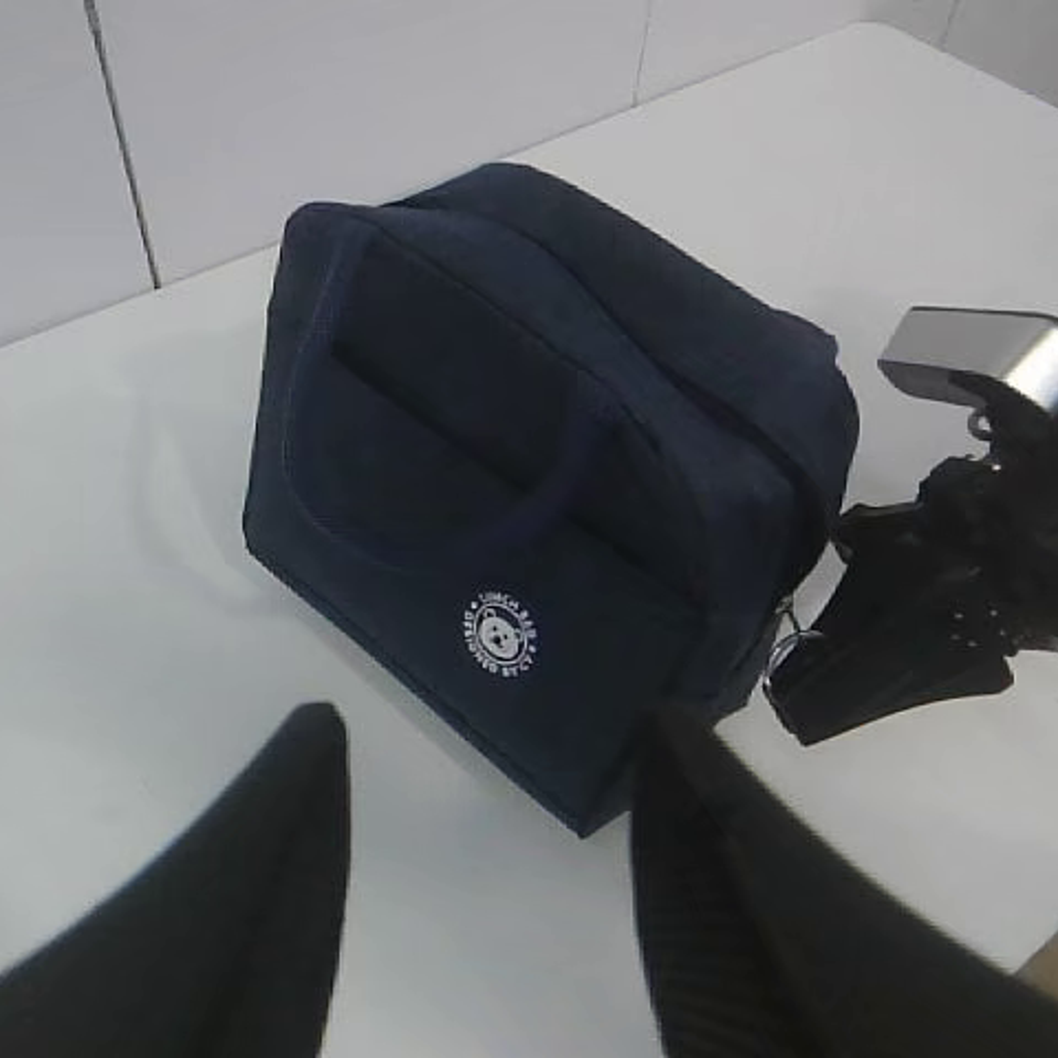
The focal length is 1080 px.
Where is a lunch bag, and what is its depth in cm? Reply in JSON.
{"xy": [516, 488], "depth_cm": 38.6}
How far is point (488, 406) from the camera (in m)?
0.384
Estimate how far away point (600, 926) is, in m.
0.425
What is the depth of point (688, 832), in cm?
9.2
